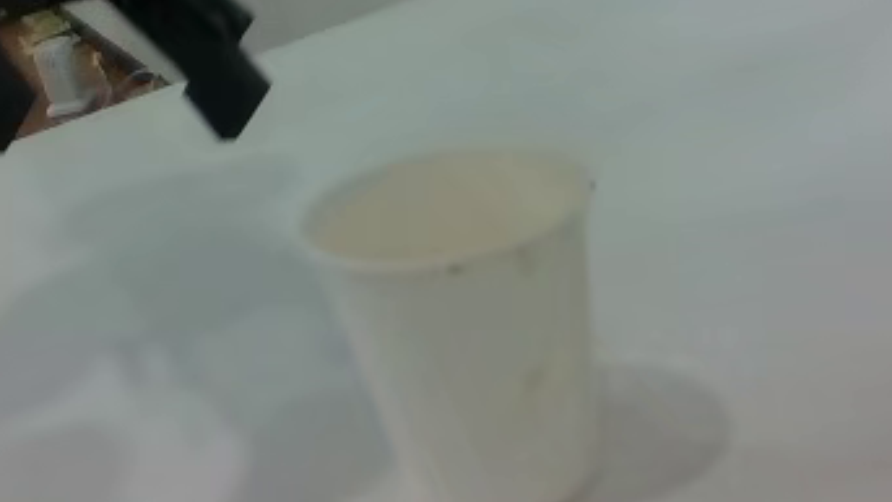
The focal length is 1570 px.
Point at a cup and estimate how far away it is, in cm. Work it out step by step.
Location: (464, 318)
Edge pixels: (348, 341), (592, 332)
Apparent size = sqrt((592 - 348)**2 + (341 - 332)**2) = 244 px
True size ~ 6.2 cm
Depth = focal length * true size / apparent size = 1570 * 6.2 / 244 = 39.9 cm
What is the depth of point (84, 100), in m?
3.73
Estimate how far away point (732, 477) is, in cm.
40.8
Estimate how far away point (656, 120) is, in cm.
64.2
